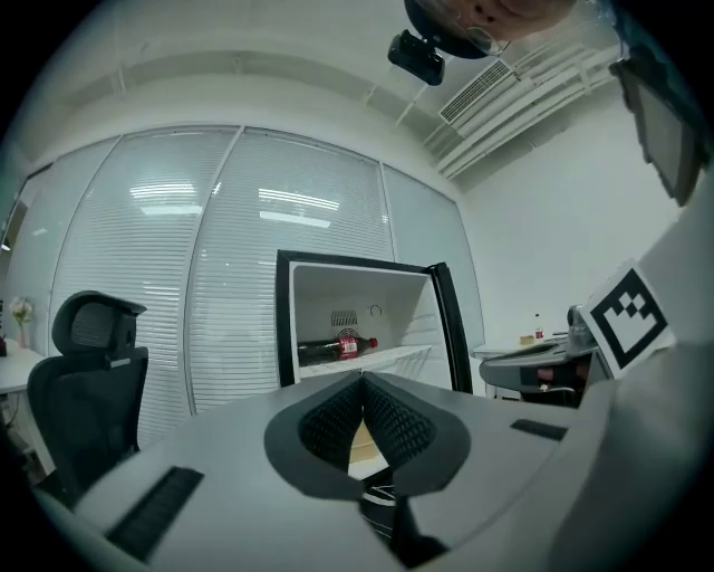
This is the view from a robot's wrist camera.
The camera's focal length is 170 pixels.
**The spot at pixel (348, 407) is how far from the camera? Round it.**
about 9 cm

**How far does the camera sit from the spot at pixel (329, 152)? Round it.**
about 107 cm

**Could you check if the spot at pixel (340, 248) is closer to the camera than 47 cm? Yes or no?**
no

**Estimate depth: the spot at pixel (386, 419). Round it.**
about 8 cm

**Determine whether the spot at pixel (484, 331) is positioned farther from the camera than the spot at pixel (384, 186). Yes or no?**
yes

**How far off is the spot at pixel (483, 150) from whoever took this picture? Round it.**
about 128 cm

**Length of the straight line joining the spot at pixel (484, 331) and the spot at pixel (386, 419)? Round it.**
about 188 cm

